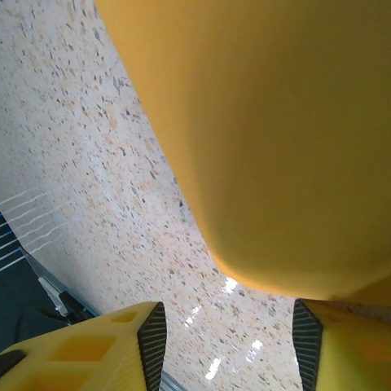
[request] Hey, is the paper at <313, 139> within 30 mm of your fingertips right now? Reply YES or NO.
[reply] NO
